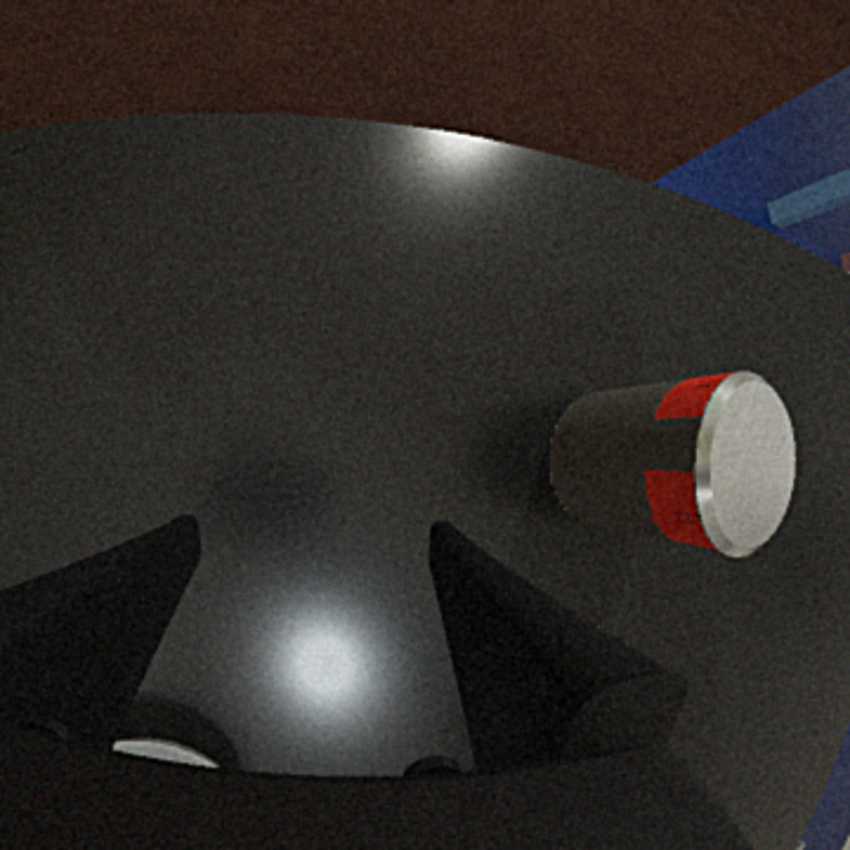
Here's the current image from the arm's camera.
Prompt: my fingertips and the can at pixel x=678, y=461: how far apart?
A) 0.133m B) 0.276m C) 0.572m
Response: A

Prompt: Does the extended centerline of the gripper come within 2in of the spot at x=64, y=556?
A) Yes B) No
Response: B

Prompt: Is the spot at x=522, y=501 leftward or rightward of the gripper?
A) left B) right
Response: B

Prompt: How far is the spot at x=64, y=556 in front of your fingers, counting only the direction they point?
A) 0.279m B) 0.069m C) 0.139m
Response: B

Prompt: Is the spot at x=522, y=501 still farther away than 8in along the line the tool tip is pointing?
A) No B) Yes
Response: A

